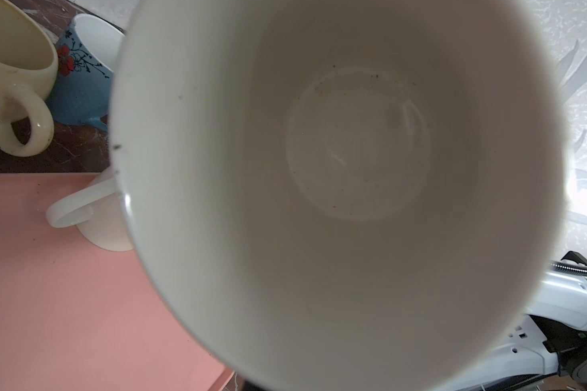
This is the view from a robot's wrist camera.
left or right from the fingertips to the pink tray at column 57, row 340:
left
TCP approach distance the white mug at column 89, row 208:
16.6 centimetres
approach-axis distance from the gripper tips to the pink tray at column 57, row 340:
8.2 centimetres
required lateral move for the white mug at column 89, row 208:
left
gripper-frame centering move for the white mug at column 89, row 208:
left 21.3 centimetres / down 5.2 centimetres
